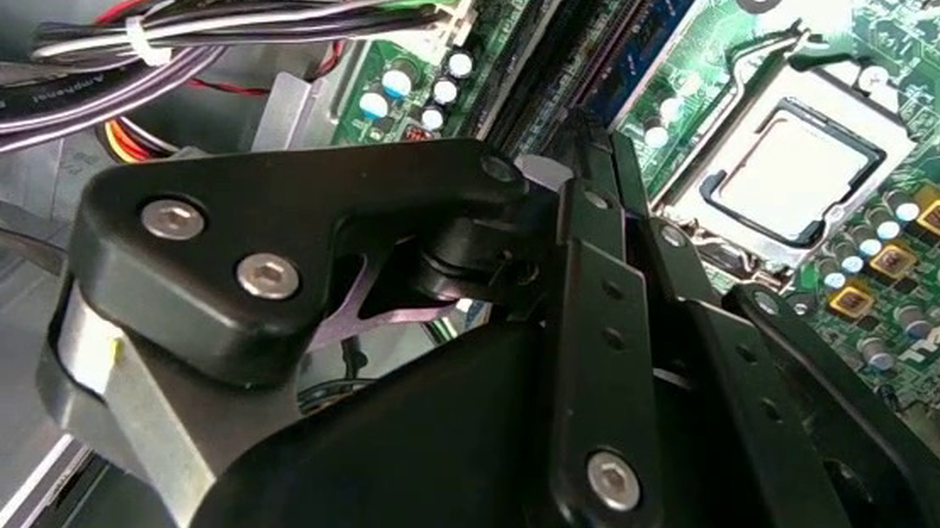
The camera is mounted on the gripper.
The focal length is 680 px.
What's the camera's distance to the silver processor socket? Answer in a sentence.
I'd estimate 181 mm.
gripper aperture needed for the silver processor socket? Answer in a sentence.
I'd estimate 62 mm.
